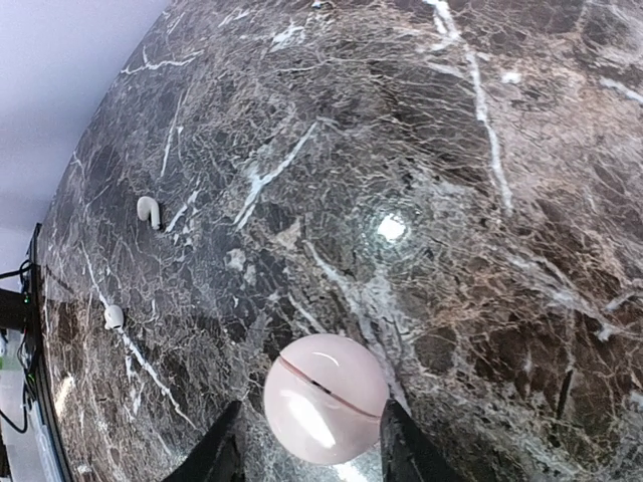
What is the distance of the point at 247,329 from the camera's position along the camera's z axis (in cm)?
16.3

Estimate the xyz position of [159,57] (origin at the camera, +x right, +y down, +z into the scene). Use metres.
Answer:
(-0.189, -0.228, 0.356)

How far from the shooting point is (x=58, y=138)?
485 millimetres

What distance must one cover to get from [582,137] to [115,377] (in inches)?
12.67

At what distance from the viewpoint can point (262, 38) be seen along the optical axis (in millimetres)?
230

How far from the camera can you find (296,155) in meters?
0.175

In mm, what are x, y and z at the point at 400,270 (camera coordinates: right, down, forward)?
(34, 11, 129)

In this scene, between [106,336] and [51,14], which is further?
[51,14]

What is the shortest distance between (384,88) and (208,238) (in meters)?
0.128

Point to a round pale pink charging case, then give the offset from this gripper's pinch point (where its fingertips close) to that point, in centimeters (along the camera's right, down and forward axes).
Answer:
(327, 399), offset (0.5, 0.1, 1.5)

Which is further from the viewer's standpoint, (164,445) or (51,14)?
(51,14)

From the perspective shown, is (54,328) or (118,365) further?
(54,328)

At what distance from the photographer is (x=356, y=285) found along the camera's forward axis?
0.451ft

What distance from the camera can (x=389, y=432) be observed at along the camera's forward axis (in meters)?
0.082

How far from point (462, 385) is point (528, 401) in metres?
0.025

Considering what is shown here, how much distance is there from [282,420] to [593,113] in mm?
169

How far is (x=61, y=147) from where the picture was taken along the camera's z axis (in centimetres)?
49.8

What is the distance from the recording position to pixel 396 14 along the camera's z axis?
0.164 meters
